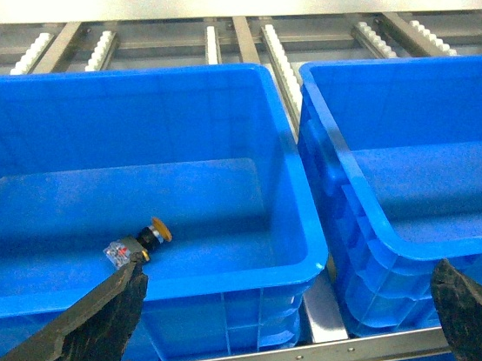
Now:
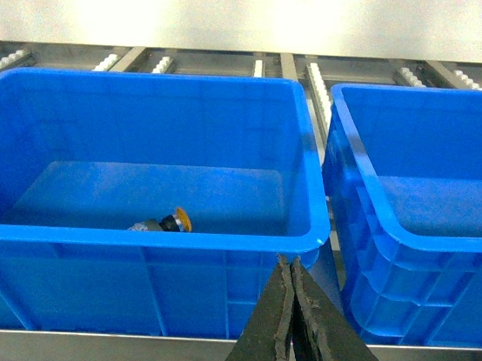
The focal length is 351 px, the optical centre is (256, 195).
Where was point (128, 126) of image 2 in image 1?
[82, 131]
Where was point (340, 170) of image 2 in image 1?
[322, 167]
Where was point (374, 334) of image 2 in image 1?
[371, 326]
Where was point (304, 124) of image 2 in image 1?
[279, 121]
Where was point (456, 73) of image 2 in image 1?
[412, 24]
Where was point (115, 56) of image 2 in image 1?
[47, 35]
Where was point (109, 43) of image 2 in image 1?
[36, 21]
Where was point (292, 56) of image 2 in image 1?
[245, 18]
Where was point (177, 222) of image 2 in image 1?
[155, 233]
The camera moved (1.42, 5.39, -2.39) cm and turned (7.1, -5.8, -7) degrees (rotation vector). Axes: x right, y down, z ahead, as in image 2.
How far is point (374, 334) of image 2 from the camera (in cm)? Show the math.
Match in image 1: (371, 326)
Lens distortion: small
Without the rotation = (371, 326) rotated by (-7.1, 5.8, 7) degrees = (399, 402)
Parallax in y = 402 - 334 = 68 px
Pixels from centre = 402 - 195 = 207 px
Depth = (focal length * move down - pixels from centre * move ahead) / parallax = (351 * 5.39 - 207 * (-2.39)) / 68 = (1891.89 - (-494.73)) / 68 = 2386.62 / 68 = 35.1 cm
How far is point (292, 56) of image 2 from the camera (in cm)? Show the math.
Match in image 1: (245, 18)
Lens distortion: small
Without the rotation = (245, 18) rotated by (-7.1, 5.8, 7) degrees = (298, 71)
Parallax in y = 71 - 56 = 15 px
Pixels from centre = 71 - 195 = -124 px
Depth = (focal length * move down - pixels from centre * move ahead) / parallax = (351 * 5.39 - (-124) * (-2.39)) / 15 = (1891.89 - 296.36) / 15 = 1595.53 / 15 = 106.4 cm
